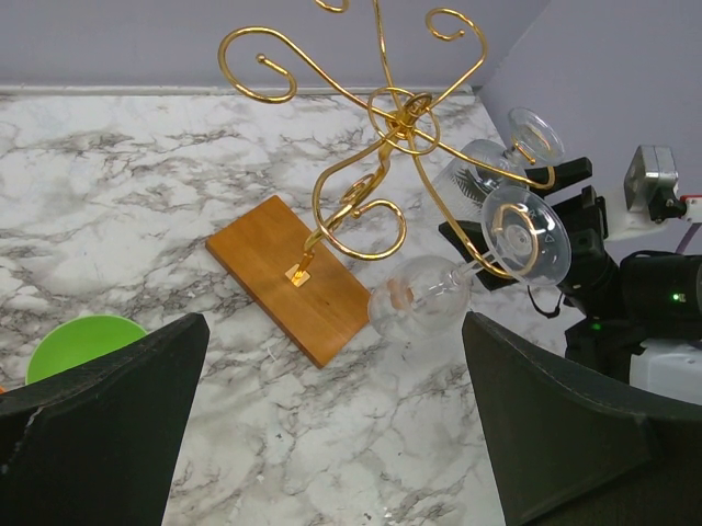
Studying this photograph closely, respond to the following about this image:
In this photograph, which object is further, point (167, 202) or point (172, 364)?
point (167, 202)

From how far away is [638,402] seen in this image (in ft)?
0.236

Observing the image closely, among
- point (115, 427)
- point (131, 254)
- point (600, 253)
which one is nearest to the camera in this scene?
point (115, 427)

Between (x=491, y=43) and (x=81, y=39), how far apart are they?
0.676m

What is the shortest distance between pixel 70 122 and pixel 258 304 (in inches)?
13.28

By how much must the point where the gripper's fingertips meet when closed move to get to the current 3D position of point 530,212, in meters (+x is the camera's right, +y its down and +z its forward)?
(0.120, -0.055, 0.128)

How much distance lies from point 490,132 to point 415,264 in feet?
2.003

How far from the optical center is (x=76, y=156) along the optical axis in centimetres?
53.0

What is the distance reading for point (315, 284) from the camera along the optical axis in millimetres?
559

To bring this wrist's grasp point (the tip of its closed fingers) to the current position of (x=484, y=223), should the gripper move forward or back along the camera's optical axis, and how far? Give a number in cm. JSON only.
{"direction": "forward", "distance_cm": 11.2}

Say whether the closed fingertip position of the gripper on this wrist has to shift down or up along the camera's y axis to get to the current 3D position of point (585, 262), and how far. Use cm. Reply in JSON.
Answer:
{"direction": "up", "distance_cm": 2.4}

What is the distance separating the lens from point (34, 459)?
69 mm

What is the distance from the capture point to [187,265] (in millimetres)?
527

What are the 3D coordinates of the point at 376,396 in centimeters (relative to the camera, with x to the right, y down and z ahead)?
(2.8, 16.4, 55.1)

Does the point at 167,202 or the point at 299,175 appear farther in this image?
the point at 299,175

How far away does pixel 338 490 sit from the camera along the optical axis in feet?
1.603

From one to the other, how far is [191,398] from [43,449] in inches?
2.59

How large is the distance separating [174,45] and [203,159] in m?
0.153

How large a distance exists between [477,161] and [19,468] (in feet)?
1.004

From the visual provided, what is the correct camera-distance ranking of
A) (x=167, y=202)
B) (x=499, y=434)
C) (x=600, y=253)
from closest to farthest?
(x=499, y=434) < (x=600, y=253) < (x=167, y=202)

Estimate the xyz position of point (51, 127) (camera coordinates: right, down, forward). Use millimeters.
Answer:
(-381, -176, 533)

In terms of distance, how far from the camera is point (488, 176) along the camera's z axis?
356 mm

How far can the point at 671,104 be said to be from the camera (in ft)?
2.070

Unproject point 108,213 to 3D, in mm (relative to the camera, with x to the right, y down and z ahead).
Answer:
(-299, -67, 517)

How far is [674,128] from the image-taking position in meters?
0.634

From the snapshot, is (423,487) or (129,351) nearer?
(129,351)

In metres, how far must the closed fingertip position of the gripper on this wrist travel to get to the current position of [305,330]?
0.387
